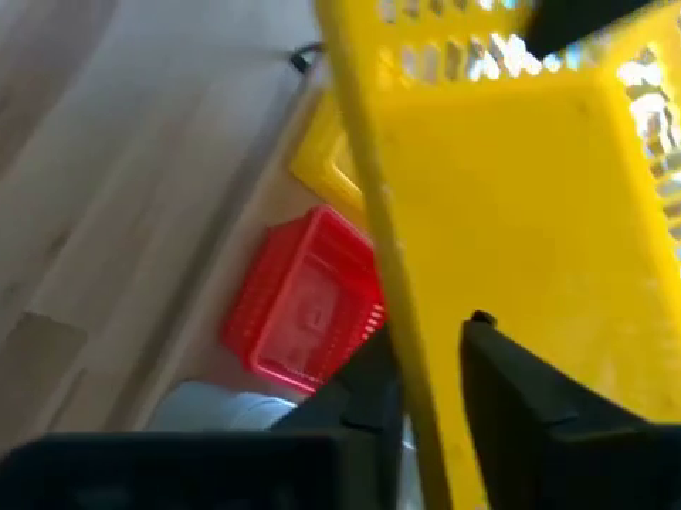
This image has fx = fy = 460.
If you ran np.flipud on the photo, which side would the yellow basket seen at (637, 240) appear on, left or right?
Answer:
right
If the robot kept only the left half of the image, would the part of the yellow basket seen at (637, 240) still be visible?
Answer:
no
